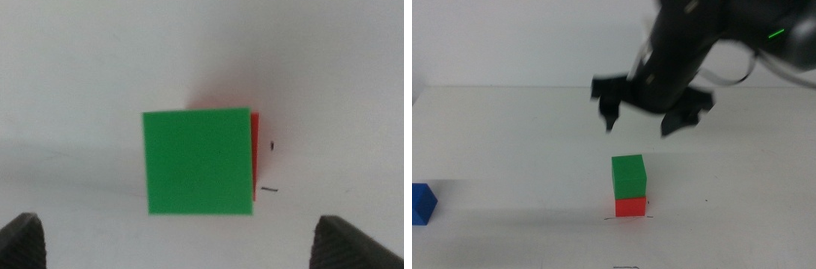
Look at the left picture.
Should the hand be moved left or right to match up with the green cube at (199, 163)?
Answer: right
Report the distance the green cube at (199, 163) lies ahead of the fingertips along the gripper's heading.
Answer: about 10.1 centimetres
